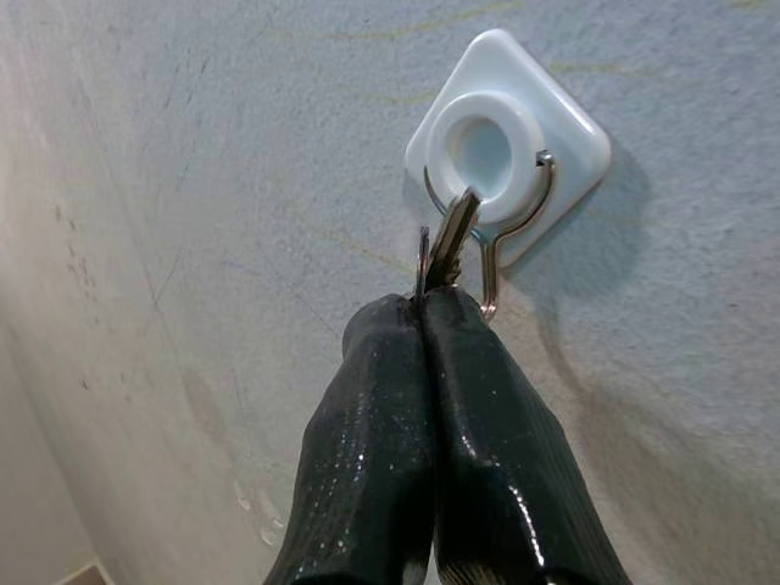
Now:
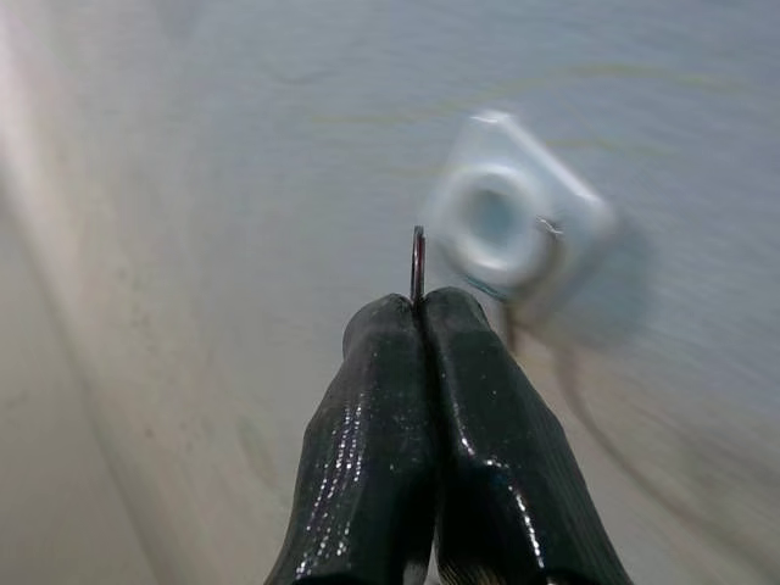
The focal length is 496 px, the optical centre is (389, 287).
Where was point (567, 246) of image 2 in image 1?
[557, 184]
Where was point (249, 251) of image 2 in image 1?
[201, 187]
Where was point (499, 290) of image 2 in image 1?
[482, 231]
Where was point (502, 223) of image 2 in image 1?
[489, 152]
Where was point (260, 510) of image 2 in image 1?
[204, 463]
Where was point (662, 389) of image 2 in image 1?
[643, 338]
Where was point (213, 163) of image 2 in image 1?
[164, 86]
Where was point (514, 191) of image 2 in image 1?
[508, 119]
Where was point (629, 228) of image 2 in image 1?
[628, 165]
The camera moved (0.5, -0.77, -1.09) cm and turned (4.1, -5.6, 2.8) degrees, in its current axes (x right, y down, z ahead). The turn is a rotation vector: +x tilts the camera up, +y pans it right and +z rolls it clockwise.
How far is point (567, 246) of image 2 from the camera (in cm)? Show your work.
Same point in image 1: (557, 184)
Lens distortion: small
Without the rotation = (557, 184) rotated by (-4.1, 5.6, -2.8) degrees = (606, 208)
Parallax in x = 606 - 567 = 39 px
Pixels from centre = 606 - 389 = 217 px
Depth = (focal length * move right - pixels from centre * move ahead) / parallax = (496 * 0.5 - 217 * (-1.09)) / 39 = (248 - (-236.53)) / 39 = 484.53 / 39 = 12.4 cm
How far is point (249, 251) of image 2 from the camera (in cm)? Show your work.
Same point in image 1: (201, 187)
Lens distortion: small
Without the rotation = (201, 187) rotated by (-4.1, 5.6, -2.8) degrees = (253, 234)
Parallax in y = 234 - 251 = -17 px
Pixels from centre = 234 - 287 = -53 px
Depth = (focal length * move down - pixels from centre * move ahead) / parallax = (496 * (-0.77) - (-53) * (-1.09)) / (-17) = (-381.92 - 57.77) / (-17) = -439.69 / (-17) = 25.9 cm
